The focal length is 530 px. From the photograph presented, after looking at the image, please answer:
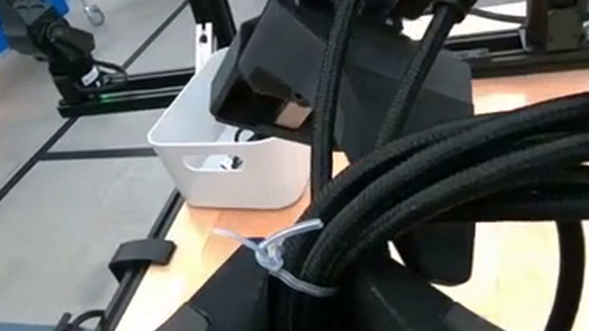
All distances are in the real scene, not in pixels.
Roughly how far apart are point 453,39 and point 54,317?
143.8cm

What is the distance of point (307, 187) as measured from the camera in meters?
0.495

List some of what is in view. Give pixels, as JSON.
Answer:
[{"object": "white tie", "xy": [275, 258]}, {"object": "white tray", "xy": [227, 140]}]

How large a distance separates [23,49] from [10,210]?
5.564ft

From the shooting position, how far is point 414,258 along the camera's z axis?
10.4 centimetres

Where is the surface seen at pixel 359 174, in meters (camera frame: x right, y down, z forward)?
(0.011, 0.002, 0.093)

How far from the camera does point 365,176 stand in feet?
0.306

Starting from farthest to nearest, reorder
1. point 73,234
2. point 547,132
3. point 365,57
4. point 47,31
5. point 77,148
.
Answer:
point 77,148
point 73,234
point 47,31
point 365,57
point 547,132

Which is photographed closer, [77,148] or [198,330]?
[198,330]

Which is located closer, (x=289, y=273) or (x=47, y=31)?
(x=289, y=273)

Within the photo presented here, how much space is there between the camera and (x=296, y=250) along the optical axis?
0.303 ft

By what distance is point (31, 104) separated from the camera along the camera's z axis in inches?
115.19

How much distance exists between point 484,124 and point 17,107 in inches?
130.27

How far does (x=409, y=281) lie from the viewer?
8.4cm

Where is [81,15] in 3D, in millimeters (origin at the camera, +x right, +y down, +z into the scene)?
(-1623, -1147, 3861)

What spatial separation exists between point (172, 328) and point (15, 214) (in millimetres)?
2286

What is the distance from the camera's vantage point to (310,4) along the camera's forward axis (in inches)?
5.89

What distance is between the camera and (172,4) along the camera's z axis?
146.32 inches
